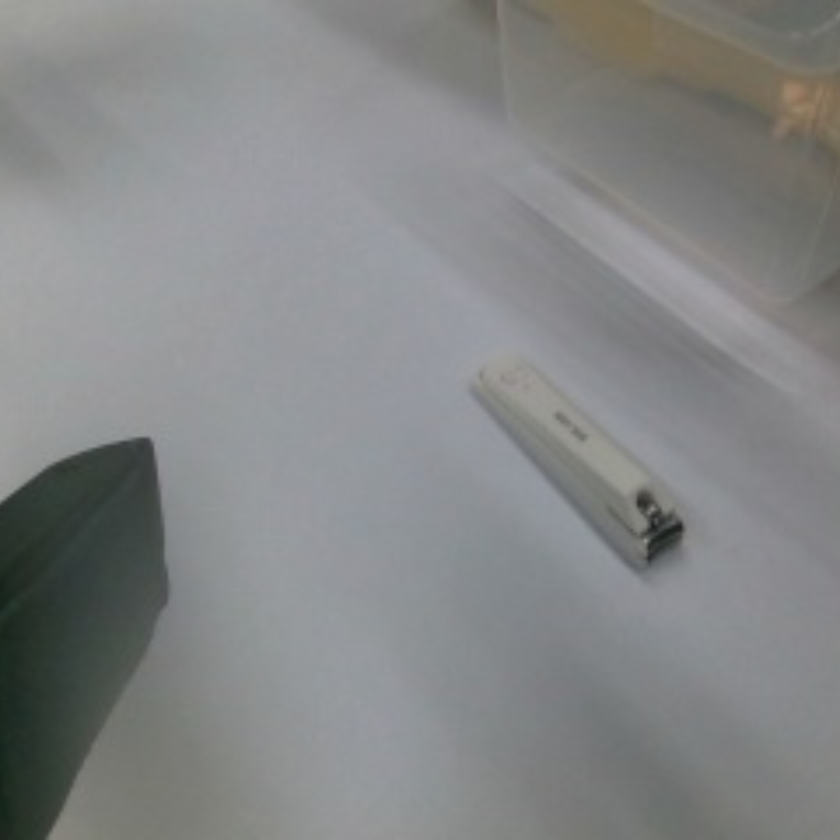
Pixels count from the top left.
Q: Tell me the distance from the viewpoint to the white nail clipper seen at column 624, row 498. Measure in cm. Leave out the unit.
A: 17
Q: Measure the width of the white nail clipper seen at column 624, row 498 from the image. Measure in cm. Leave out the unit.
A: 2
